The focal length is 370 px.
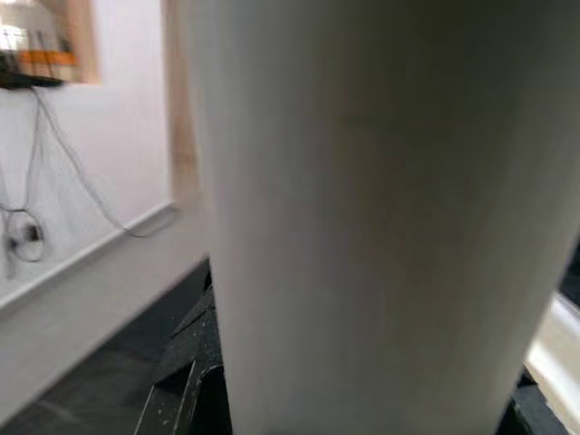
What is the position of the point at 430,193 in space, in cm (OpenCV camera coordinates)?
(1.6, -0.2, 4.2)

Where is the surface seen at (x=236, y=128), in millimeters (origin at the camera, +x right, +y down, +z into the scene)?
(-7, -11, 46)

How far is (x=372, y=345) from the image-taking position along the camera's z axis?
5.2 centimetres

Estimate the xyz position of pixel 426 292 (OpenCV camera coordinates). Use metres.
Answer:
(0.018, 0.010, 0.047)

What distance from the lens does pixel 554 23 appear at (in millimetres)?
38

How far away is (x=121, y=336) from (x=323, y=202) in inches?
17.11

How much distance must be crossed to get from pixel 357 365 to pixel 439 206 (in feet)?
0.086

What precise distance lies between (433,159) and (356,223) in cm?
1.1

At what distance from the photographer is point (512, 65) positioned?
39 millimetres

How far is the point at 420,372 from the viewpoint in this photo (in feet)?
0.176

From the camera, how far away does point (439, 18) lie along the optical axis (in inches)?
1.44

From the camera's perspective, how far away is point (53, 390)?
0.340 meters

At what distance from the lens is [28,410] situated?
32.1 cm

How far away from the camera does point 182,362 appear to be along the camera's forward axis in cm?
6.7

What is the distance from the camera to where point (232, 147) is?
0.048 metres

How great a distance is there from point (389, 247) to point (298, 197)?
1.3cm
